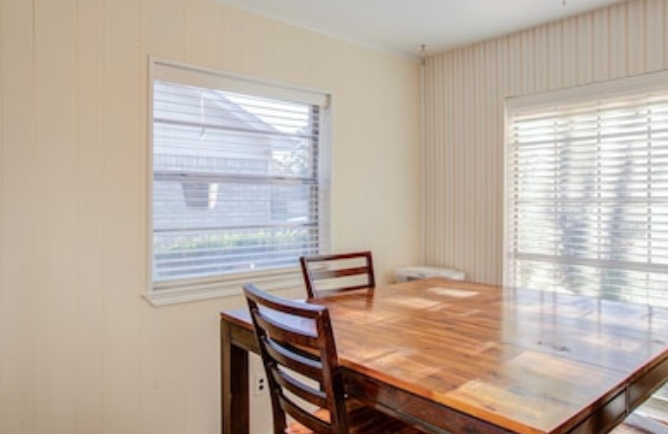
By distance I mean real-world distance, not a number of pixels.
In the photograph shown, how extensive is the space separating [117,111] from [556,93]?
2478 mm

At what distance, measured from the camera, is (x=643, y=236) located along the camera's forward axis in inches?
101

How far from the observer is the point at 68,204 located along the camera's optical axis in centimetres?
222

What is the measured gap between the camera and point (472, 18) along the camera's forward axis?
2.85 m

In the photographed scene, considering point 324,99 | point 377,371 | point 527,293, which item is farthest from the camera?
point 324,99

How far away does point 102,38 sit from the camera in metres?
2.28

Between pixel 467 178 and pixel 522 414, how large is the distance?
258 centimetres

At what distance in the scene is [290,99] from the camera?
9.76 feet

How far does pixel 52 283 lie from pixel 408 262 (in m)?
2.33

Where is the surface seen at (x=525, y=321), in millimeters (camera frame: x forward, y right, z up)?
(1740, 712, -382)

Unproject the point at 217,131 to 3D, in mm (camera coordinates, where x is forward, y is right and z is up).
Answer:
(2727, -630, 475)

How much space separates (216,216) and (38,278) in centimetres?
88

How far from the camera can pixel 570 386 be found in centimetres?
115

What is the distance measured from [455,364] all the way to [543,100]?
2.23 meters

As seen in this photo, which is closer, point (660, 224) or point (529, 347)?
point (529, 347)

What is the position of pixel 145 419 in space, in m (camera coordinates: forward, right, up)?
(2.45, -0.89, -0.97)

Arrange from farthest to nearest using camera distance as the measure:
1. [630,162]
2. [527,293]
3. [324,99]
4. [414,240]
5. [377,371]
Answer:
[414,240] → [324,99] → [630,162] → [527,293] → [377,371]

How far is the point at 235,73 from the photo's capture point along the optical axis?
8.88 ft

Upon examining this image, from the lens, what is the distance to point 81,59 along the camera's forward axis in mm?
2230

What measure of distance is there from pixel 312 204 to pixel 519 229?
1406mm

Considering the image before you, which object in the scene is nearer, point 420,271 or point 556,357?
point 556,357

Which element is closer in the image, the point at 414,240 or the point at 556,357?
the point at 556,357

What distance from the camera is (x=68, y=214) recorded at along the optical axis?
2225mm
